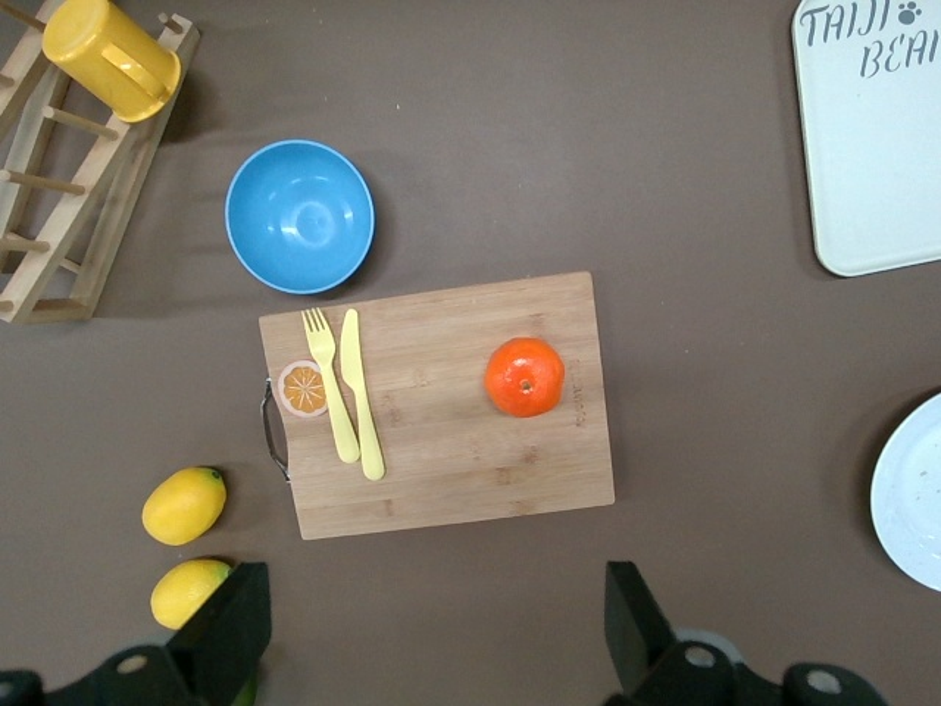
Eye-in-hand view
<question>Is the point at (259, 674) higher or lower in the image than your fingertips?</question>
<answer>lower</answer>
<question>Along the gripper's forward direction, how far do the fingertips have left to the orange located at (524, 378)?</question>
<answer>0.342 metres</answer>
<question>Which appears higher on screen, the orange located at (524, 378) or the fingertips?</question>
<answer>the orange located at (524, 378)</answer>
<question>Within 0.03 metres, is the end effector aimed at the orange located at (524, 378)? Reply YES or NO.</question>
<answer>NO</answer>
